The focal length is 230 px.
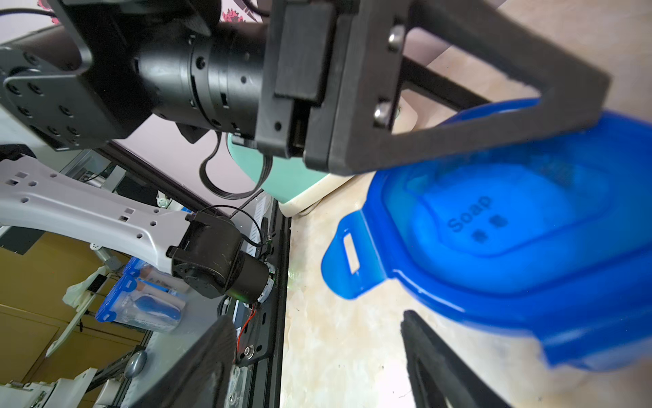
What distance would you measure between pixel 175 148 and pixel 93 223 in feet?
1.20

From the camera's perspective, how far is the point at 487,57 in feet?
0.24

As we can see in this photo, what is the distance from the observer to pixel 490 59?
0.240 ft

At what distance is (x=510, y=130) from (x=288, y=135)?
72mm

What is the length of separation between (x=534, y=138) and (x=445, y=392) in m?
0.08

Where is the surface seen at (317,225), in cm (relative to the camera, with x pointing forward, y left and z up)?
(38.6, 0.0, -4.6)

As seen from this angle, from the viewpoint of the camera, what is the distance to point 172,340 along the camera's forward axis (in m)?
0.51

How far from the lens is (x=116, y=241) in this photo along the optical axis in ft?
0.89

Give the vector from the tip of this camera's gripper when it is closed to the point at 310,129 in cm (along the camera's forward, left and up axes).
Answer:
(-1.7, 0.3, 7.2)

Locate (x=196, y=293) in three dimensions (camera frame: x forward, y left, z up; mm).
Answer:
(558, 295, -221)

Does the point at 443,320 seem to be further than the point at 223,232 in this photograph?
No

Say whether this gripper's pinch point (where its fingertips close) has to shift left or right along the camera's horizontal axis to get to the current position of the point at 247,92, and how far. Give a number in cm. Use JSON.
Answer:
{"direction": "left", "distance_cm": 3.4}

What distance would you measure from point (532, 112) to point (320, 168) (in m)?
0.07

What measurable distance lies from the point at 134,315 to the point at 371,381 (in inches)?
20.61

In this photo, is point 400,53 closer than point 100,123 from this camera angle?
Yes

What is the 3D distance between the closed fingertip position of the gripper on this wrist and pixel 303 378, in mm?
206

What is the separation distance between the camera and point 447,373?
0.07m

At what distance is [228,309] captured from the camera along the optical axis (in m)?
0.42

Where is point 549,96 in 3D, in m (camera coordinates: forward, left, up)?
(0.070, -0.072, 0.029)

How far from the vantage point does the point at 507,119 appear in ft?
0.24

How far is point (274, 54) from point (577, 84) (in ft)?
0.31

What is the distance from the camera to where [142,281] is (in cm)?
51.6

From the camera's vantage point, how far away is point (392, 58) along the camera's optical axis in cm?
7.2

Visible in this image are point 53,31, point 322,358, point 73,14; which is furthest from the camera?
point 322,358

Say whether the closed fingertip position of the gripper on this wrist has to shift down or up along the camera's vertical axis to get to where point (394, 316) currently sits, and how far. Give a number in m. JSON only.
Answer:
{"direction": "down", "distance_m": 0.057}

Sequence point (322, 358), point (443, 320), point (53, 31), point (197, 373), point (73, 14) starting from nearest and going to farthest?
point (197, 373) < point (73, 14) < point (53, 31) < point (443, 320) < point (322, 358)
